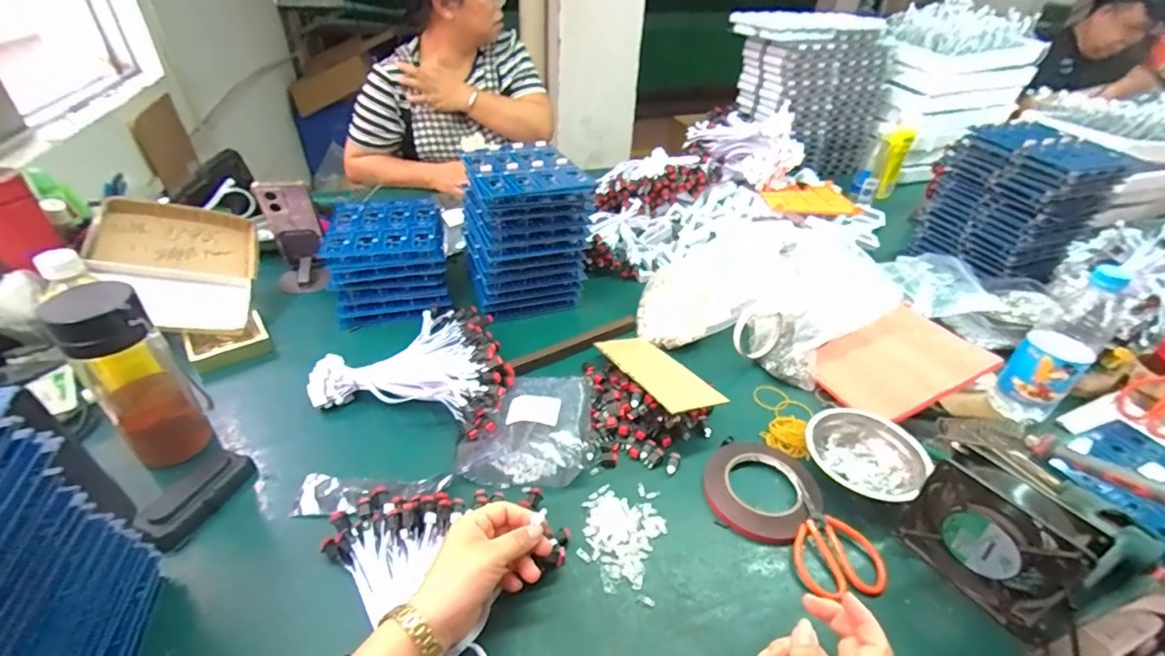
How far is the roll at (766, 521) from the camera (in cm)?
56.0
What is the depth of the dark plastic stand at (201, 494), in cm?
51.4
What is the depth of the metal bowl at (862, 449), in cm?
59.2
